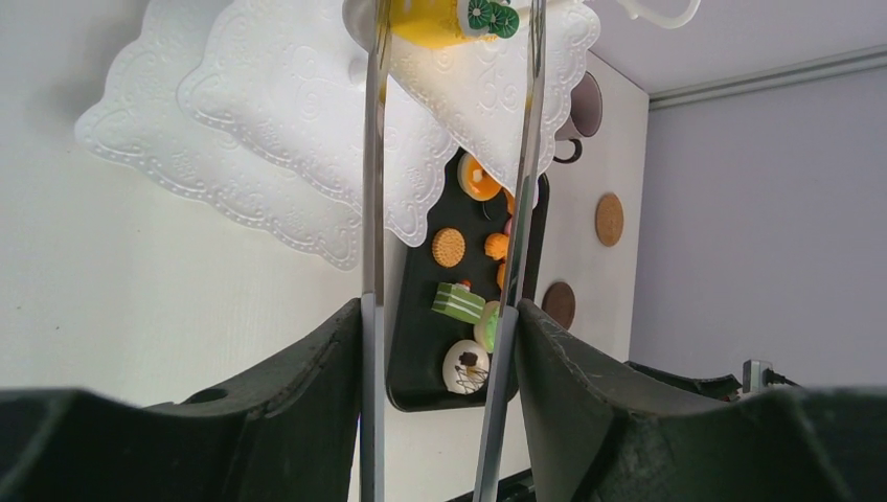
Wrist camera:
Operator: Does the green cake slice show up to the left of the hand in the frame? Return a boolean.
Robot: false
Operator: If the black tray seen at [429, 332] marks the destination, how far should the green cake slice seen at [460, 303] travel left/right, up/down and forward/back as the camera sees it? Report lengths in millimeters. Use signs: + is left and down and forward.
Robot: (39, 36, 5)
